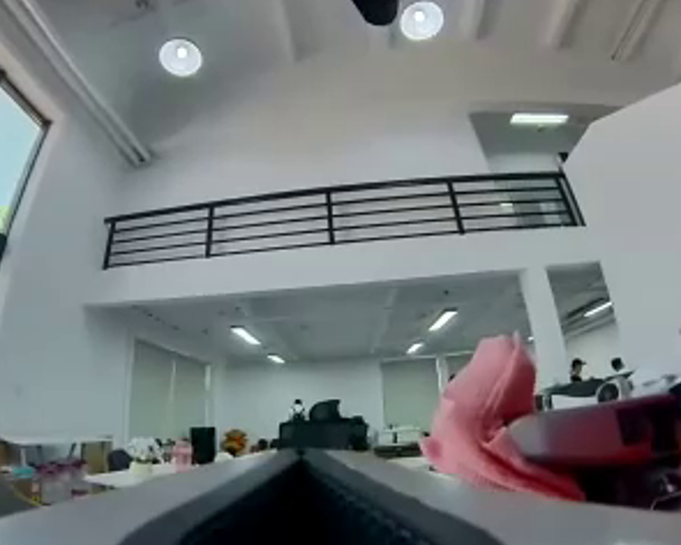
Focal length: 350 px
Can you tell me whether the spot at (608,271) or the spot at (225,38) is closer to the camera?
Answer:
The spot at (608,271)
Estimate the camera's range to the spot at (545,266).
Answer:
Around 3.7 m
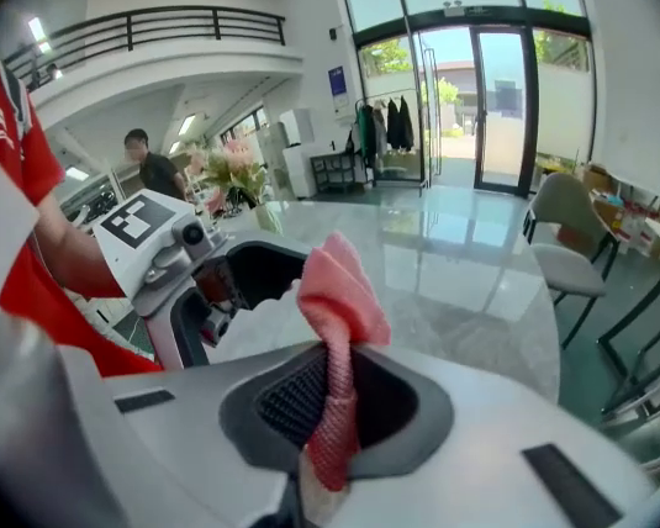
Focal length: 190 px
Can you tell me whether the spot at (442,85) or the spot at (227,169) is closer to the camera?
Answer:
The spot at (227,169)
Estimate the camera's range to the spot at (194,120).
Answer:
Around 2.9 m
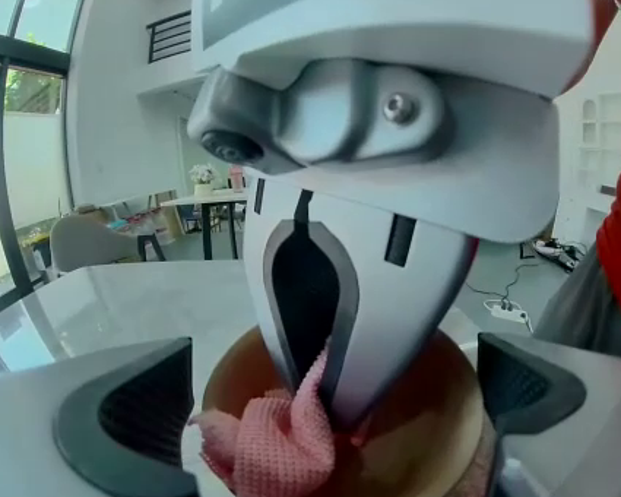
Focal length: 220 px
Can you tell me whether the spot at (181,236) or the spot at (177,79) is closer to the camera?
Answer:
The spot at (177,79)
Estimate the camera's range to the spot at (479,300).
Answer:
Around 1.3 m
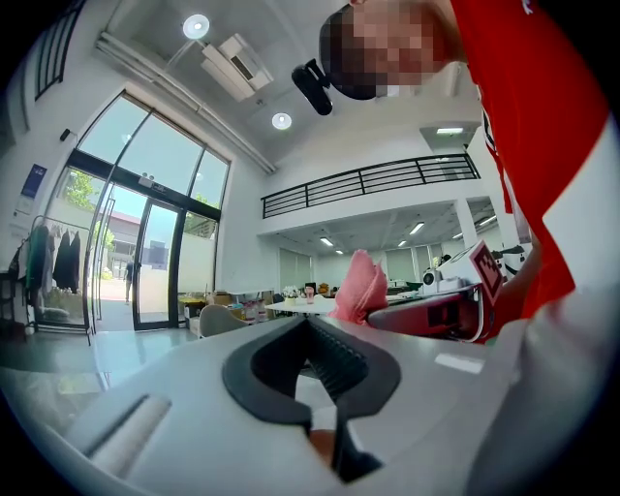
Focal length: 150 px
Can you tell me whether the spot at (207,265) or the spot at (288,230) is closer to the camera?
Answer:
The spot at (207,265)
Estimate the camera's range to the spot at (272,208).
Answer:
Around 4.5 m
